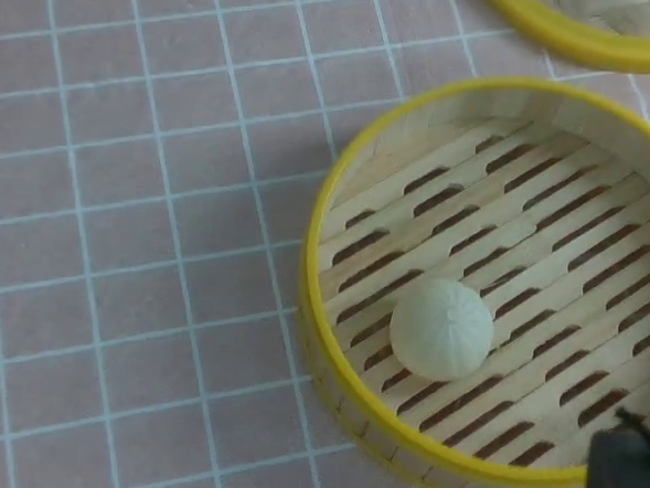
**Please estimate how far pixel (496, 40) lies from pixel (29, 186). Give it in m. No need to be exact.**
It's about 0.30 metres.

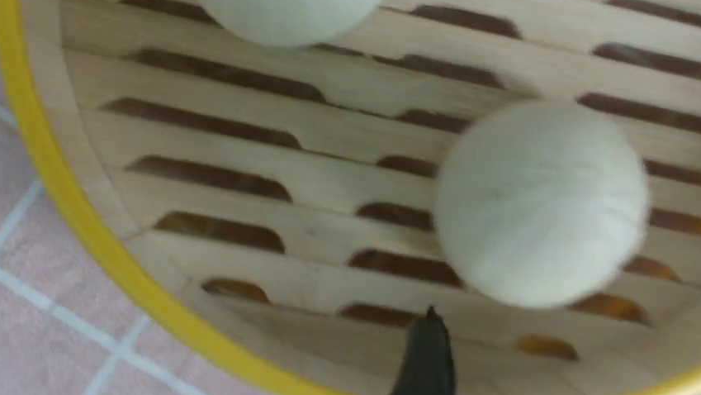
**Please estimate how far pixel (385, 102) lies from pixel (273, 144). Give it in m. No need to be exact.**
It's about 0.03 metres.

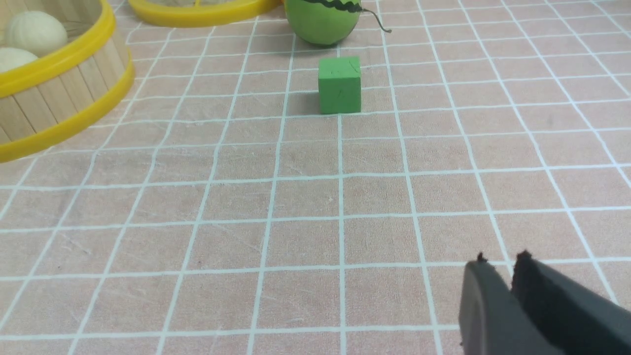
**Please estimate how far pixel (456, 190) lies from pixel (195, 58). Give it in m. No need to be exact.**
It's about 0.31 metres.

